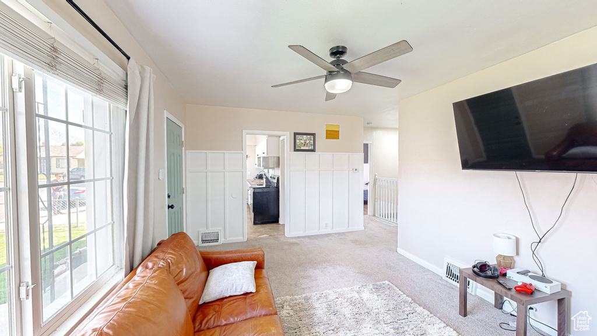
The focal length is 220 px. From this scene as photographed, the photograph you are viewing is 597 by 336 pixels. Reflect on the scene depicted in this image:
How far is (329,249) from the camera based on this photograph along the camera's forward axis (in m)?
3.70

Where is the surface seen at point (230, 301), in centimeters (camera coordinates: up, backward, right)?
(-98, -163, -50)

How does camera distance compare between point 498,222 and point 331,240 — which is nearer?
point 498,222

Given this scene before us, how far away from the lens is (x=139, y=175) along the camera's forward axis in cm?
161

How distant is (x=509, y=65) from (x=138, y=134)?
10.9 feet

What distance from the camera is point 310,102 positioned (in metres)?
3.67

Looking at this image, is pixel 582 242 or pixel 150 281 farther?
pixel 582 242

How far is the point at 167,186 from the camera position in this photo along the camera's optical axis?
2672 millimetres

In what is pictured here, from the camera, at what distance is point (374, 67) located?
2.33 metres

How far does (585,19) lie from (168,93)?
3784 millimetres

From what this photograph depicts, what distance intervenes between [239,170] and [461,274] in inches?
136

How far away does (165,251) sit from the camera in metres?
1.60

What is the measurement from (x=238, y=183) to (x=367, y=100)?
2.65m

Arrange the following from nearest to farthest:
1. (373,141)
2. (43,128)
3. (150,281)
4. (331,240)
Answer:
1. (43,128)
2. (150,281)
3. (331,240)
4. (373,141)

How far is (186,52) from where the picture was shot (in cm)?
202

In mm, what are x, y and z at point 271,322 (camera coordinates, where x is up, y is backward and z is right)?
(-975, -1405, -171)

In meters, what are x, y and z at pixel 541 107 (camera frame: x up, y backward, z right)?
(0.45, -1.67, 1.82)

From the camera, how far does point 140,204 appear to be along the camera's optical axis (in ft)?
5.22

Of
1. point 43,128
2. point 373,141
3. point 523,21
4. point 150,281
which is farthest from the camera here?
point 373,141

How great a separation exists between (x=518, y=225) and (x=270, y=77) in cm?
292

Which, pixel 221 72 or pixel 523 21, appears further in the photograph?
pixel 221 72

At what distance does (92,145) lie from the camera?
54.3 inches

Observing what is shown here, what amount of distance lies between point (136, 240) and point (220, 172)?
2529 millimetres
